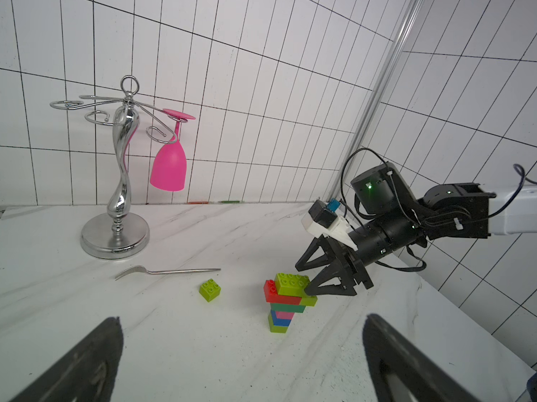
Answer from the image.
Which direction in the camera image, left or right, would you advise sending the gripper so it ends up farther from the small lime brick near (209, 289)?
right

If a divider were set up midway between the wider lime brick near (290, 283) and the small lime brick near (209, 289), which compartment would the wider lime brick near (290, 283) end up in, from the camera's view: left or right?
right

